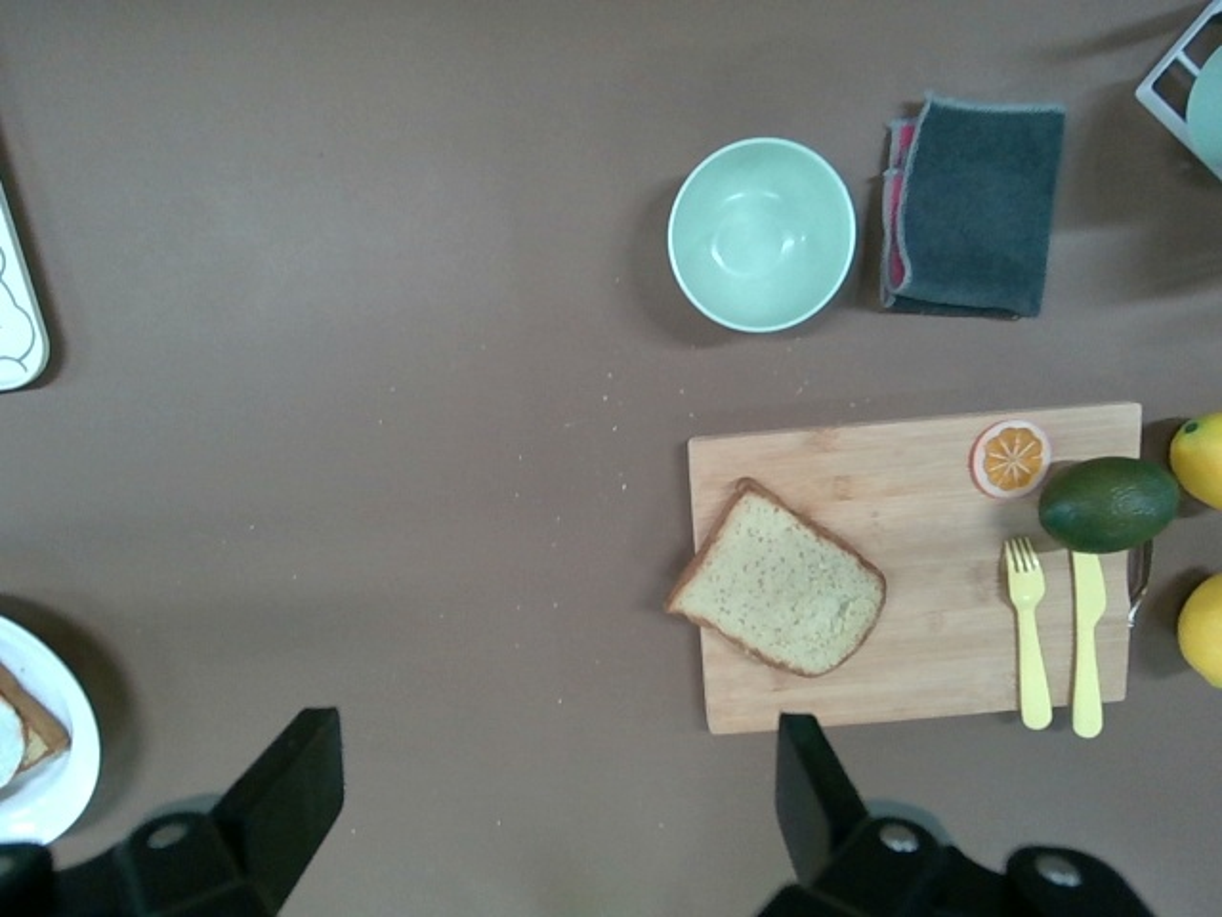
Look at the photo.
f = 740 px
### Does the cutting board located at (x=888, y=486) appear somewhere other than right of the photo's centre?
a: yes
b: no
b

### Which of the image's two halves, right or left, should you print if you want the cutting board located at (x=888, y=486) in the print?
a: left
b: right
b

